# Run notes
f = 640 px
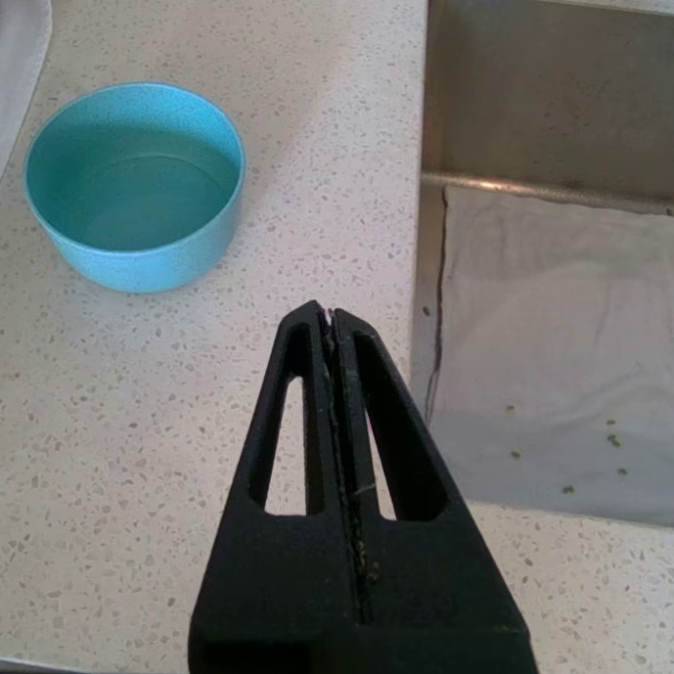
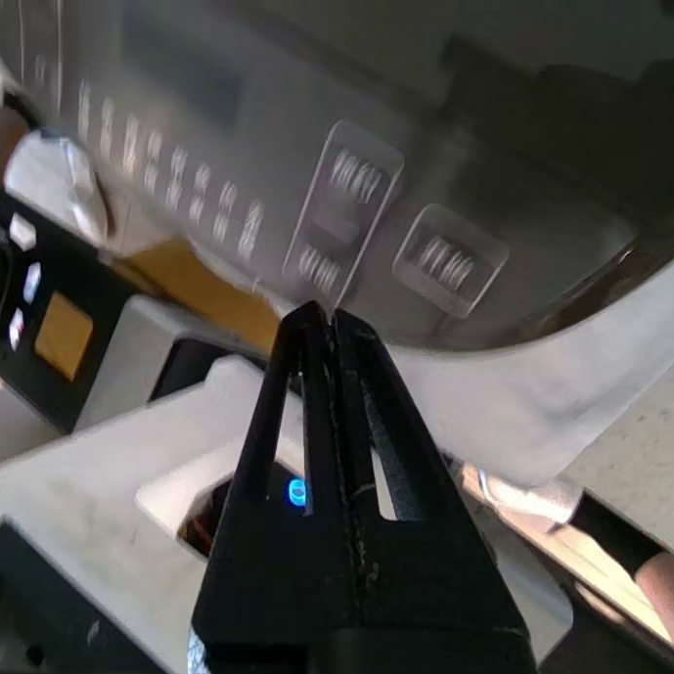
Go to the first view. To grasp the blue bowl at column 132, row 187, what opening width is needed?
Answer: Around 0.110 meters, I'd say.
